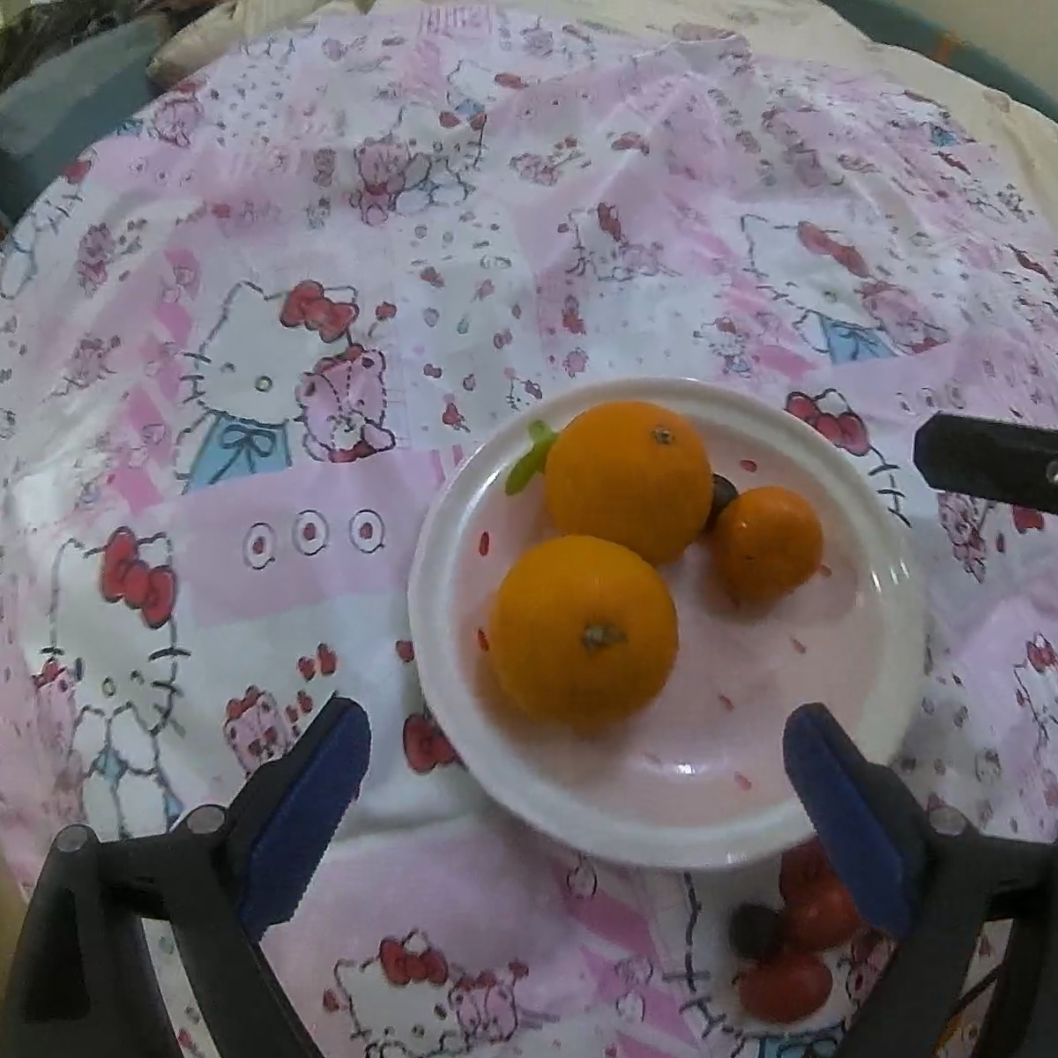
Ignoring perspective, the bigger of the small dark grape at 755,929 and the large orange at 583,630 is the large orange.
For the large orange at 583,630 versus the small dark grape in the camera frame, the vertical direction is up.
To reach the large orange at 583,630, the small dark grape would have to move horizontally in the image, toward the left.
